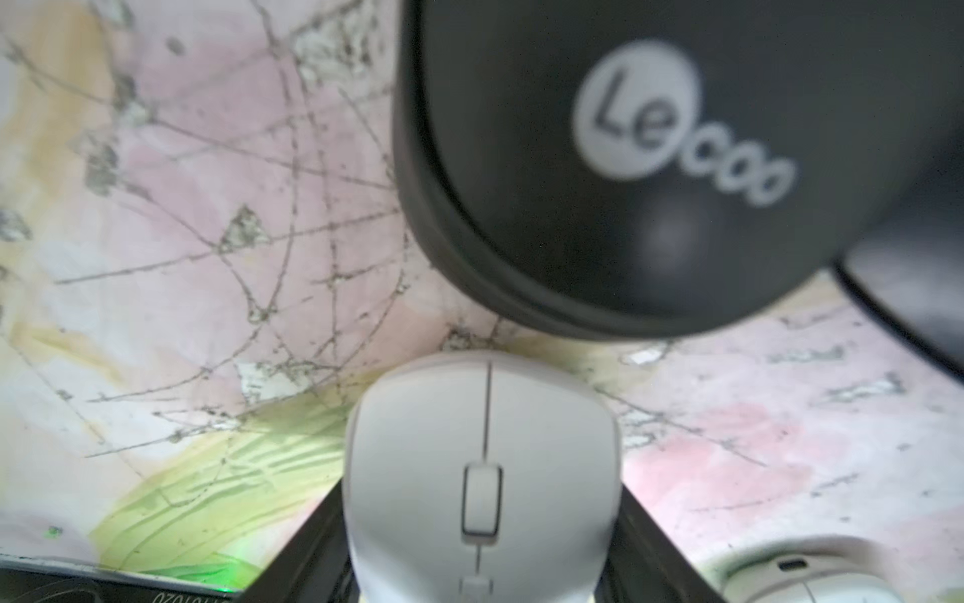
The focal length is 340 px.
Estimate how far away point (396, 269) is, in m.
0.071
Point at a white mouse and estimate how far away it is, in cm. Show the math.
Position in the image: (480, 488)
Opposite edges: (344, 477), (619, 477)
Span in the image = 619 - 344 = 275 px
Physical span: about 5.3 cm
Distance from the camera = focal length * physical span / span in the image = 340 * 5.3 / 275 = 6.6 cm
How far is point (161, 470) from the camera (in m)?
0.112
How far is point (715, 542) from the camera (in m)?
0.122
